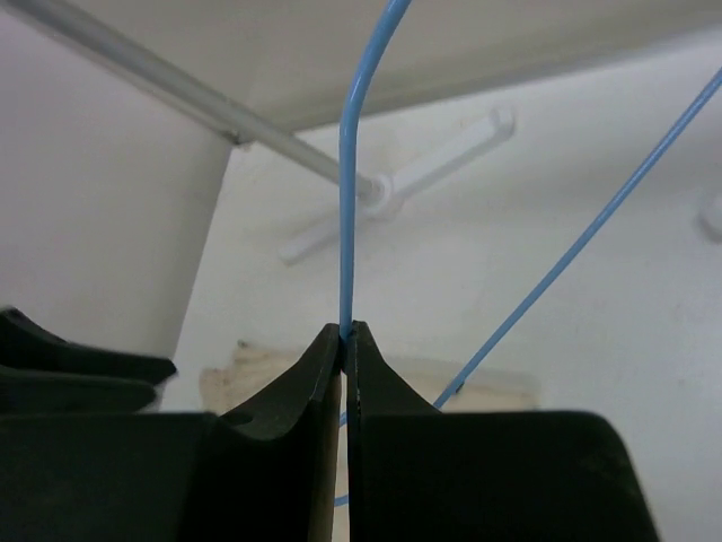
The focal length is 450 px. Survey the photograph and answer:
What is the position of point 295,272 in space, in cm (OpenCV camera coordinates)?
(-10.1, -0.2, 66.3)

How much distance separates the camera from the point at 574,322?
39.8 cm

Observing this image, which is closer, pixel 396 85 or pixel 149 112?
pixel 396 85

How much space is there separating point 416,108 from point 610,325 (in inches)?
14.40

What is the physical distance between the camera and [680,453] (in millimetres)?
328

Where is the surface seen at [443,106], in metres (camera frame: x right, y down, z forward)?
(0.102, -0.212, 0.562)

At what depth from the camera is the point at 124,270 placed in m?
0.83

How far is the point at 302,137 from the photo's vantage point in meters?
0.74

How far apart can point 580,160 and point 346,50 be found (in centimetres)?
32.1

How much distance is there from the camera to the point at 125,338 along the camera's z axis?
0.84 metres

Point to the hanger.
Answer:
(346,192)

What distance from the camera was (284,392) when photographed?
0.09 m

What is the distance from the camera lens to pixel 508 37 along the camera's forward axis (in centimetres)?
47.8

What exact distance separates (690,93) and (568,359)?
0.26 m

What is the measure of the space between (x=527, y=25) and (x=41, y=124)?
73.7 cm

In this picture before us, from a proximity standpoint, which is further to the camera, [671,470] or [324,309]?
[324,309]

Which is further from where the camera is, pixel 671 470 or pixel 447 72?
pixel 447 72

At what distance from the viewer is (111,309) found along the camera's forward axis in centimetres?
81.4
